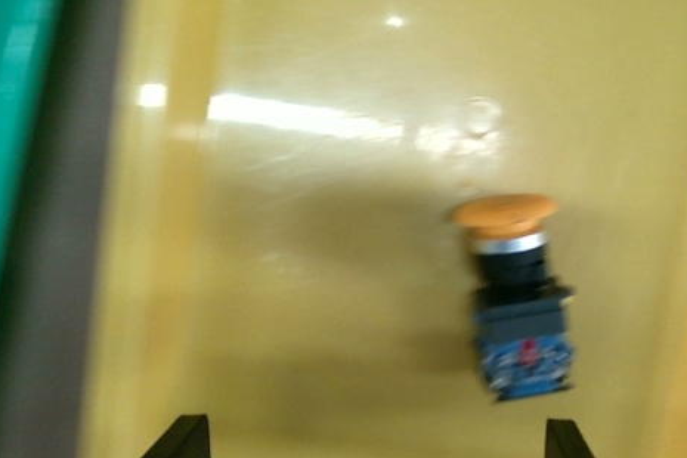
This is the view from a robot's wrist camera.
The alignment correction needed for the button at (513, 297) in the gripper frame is 48 mm to the right and 24 mm up.
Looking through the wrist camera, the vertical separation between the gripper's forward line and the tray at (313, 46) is 124 mm up.
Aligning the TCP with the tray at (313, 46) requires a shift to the left.
